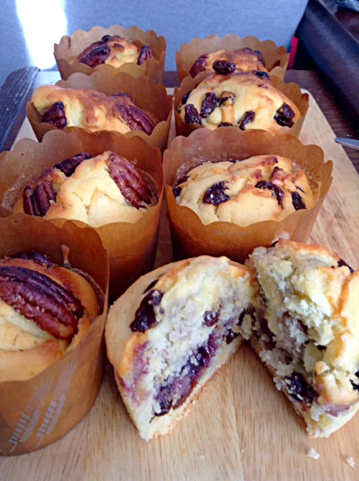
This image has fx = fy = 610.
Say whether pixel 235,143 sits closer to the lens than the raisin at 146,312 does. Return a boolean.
False
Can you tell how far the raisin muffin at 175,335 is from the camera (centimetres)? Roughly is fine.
~20 cm.
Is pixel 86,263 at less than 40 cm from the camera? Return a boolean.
True
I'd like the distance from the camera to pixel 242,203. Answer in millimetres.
~229 mm.
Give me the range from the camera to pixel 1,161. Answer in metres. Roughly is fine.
~0.24 m.
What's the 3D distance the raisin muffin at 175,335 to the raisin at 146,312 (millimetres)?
~14 mm.
